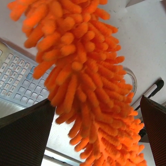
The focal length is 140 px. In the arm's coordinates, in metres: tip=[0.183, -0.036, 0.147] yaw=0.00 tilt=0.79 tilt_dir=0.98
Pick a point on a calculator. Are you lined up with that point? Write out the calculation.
Calculator: pixel (9, 79)
Spot straight below the gripper: (97, 99)
Gap right in the picture ≈ -0.088 m
Gap up in the picture ≈ 0.008 m
Picture right, in the arm's axes = (cos(yaw), sin(yaw)) = (cos(0.00), sin(0.00)) = (1.000, 0.000)
Picture up, in the arm's axes = (-sin(yaw), cos(yaw)) = (0.000, 1.000)
Move = gap right * picture right + gap up * picture up = -0.088 * (1.000, 0.000) + 0.008 * (0.000, 1.000) = (-0.088, 0.008) m
Target = tip + move = (0.183, -0.036) + (-0.088, 0.008) = (0.095, -0.028) m
Distance to move = sqrt((-0.088)^2 + 0.008^2) = 0.088 m
Lined up (within 0.02 m)? 0.088 >= 0.02, so no
